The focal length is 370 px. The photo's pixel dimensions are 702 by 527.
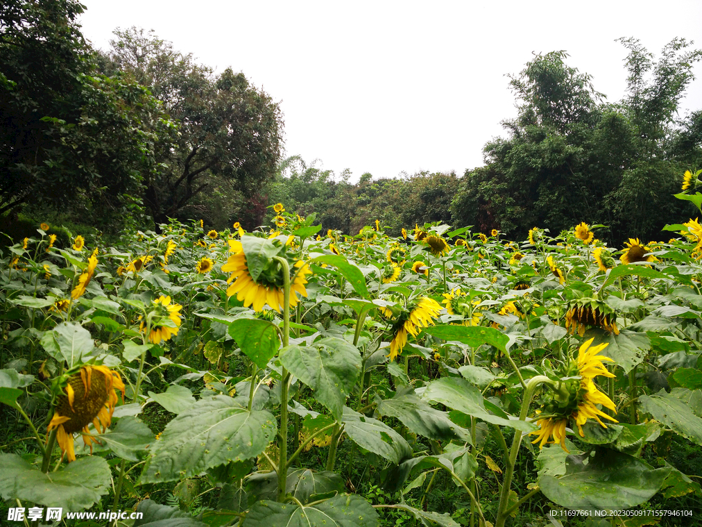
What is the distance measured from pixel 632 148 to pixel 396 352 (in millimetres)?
16245

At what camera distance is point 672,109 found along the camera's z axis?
47.2 feet

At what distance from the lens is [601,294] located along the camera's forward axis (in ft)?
3.51

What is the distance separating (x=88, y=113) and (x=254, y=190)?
33.8 ft

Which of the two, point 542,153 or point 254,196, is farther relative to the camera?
point 254,196

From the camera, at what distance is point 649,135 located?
14.4 m

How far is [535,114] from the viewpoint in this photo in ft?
54.8

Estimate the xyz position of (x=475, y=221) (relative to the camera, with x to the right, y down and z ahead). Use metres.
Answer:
(4.94, -1.65, 14.76)

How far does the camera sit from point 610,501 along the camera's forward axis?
0.62 m

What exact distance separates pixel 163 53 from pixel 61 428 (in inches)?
683

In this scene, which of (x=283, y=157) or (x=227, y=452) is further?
(x=283, y=157)

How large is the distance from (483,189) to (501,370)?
13.5 m

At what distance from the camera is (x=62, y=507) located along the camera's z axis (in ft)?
1.75

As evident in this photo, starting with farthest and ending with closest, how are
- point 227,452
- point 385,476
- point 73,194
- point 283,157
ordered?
point 283,157 → point 73,194 → point 385,476 → point 227,452

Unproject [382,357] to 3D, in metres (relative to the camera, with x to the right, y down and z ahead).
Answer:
(0.10, 0.31, 1.22)

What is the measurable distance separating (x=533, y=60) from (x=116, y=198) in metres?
17.9

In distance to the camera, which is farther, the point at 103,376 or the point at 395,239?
the point at 395,239

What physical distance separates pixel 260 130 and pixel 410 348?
13689mm

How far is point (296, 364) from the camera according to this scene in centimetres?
68

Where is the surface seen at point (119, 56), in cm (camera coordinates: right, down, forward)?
(-873, -780, 1406)

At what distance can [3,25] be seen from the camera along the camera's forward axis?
3.97m

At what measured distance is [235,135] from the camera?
1336 centimetres

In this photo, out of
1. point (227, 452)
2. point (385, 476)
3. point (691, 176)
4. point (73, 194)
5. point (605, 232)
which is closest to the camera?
point (227, 452)
